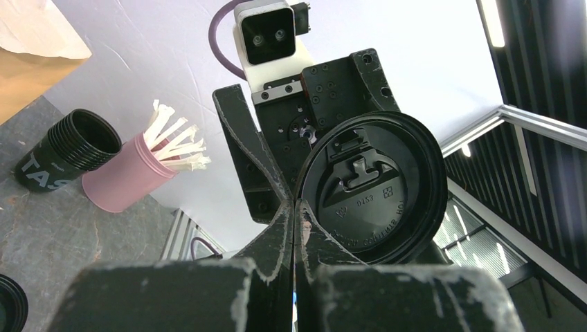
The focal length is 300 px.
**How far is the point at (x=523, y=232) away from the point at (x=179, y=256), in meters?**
Roughly 4.457 m in a straight line.

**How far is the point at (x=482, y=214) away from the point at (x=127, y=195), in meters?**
Roughly 4.773 m in a straight line.

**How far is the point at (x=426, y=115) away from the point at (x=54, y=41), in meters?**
Roughly 0.800 m in a straight line.

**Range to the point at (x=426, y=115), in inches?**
Depth: 32.4 in.

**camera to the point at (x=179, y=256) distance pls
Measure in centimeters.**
Around 71.0 cm.

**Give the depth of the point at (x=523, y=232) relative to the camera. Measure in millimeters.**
The camera is 3786 mm from the point at (x=523, y=232).

